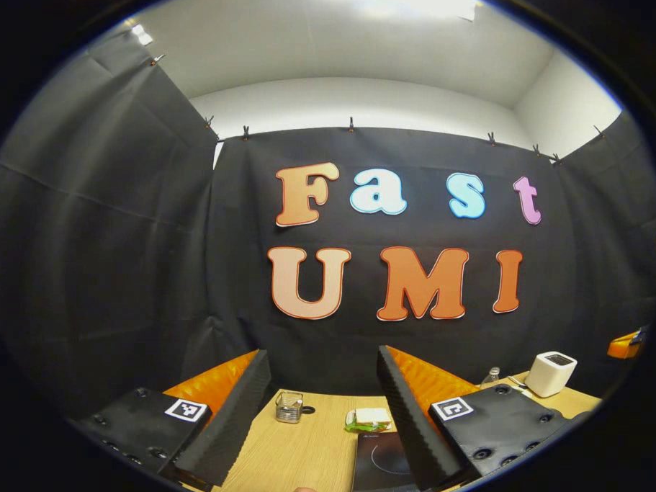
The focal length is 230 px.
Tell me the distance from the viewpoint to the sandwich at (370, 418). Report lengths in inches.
18.7in

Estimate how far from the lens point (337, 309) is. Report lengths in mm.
811mm

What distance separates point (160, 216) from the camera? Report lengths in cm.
60.8cm

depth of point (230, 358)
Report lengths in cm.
81.4cm

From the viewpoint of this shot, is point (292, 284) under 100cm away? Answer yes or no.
Yes

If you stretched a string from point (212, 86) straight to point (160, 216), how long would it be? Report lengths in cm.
181.0cm

